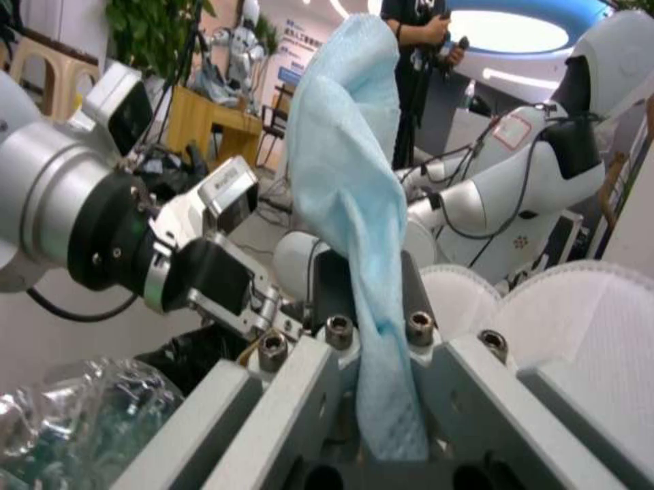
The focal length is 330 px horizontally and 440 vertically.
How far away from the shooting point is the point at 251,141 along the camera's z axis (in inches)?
99.24

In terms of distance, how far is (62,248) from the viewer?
0.230 m

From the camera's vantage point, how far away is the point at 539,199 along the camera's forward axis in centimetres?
64.3

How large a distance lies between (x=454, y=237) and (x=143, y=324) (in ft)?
2.082

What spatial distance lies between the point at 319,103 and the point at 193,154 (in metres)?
2.196

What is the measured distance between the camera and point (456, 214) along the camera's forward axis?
0.671 m

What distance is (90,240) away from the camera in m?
0.230

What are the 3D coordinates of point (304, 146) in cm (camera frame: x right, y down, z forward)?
(-0.7, -2.6, 11.5)

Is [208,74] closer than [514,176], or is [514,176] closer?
[514,176]

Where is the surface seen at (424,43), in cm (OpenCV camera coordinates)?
(50.8, -77.9, 169.6)

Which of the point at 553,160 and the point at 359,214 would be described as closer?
the point at 359,214

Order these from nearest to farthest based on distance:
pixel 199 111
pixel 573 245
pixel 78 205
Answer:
pixel 78 205 → pixel 573 245 → pixel 199 111

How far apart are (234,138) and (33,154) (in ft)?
7.772

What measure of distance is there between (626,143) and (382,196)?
2.323 metres

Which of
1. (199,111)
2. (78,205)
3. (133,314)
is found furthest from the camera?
(199,111)

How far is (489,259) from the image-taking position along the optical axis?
2.556 feet

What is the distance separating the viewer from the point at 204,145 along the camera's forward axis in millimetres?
2252

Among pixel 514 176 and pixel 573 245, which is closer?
pixel 514 176

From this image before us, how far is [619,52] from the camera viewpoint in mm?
734

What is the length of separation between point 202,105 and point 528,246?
203.6 cm

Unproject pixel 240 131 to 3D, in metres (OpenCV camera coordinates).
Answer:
(-0.623, -0.629, 2.424)

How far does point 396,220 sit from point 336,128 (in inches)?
1.19

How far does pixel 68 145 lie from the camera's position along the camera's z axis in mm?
233
